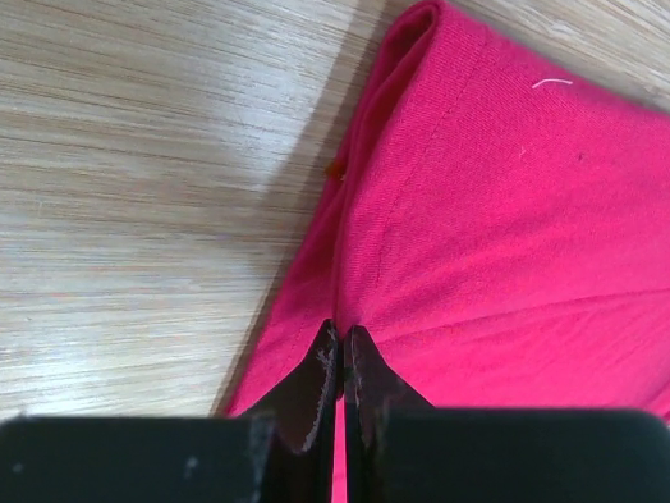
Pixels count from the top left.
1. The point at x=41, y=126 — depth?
105 millimetres
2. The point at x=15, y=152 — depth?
105 millimetres
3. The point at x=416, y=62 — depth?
127 millimetres
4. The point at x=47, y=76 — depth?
100 millimetres
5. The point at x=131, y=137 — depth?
114 millimetres
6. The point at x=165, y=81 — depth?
110 millimetres
